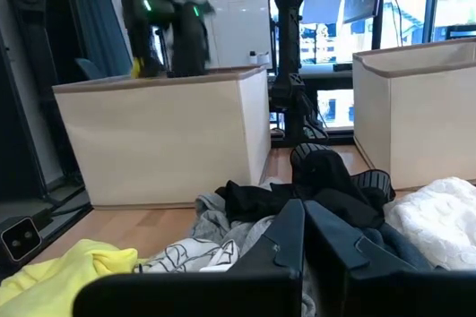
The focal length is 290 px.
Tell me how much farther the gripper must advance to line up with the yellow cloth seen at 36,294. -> 9.0 cm
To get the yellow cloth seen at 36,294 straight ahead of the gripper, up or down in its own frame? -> Down
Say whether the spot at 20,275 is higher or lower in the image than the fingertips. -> Lower
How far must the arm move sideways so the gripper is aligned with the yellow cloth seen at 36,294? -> Left by 21.2 cm
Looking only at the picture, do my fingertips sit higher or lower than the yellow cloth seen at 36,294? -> Higher
